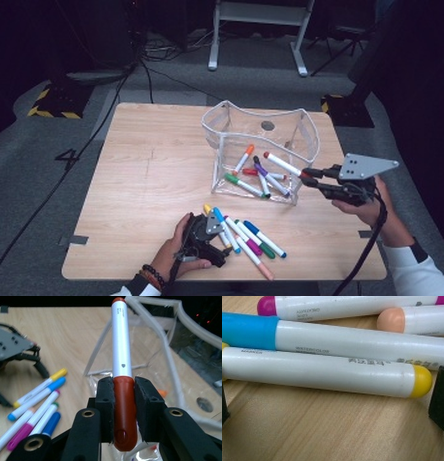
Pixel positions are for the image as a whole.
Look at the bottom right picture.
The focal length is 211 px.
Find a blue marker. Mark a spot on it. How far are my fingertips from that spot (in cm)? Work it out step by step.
Where the fingertips would meet: pixel (331, 383), depth ~ 11.2 cm
Blue marker: pixel (325, 340), depth ~ 9.3 cm
Ahead = object depth - fingertip depth = 9.3 - 11.2 = -1.9 cm
Right of the fingertips ~ -0.4 cm
Down from the fingertips ~ -1.9 cm
Straight-line distance = sqrt(ahead**2 + right**2 + down**2) = sqrt((-1.9)**2 + (-0.4)**2 + (-1.9)**2) = 2.7 cm
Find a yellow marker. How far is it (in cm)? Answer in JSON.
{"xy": [276, 367], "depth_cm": 8.7}
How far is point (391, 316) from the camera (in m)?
0.099
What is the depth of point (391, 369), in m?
0.086
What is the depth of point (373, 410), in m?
0.095
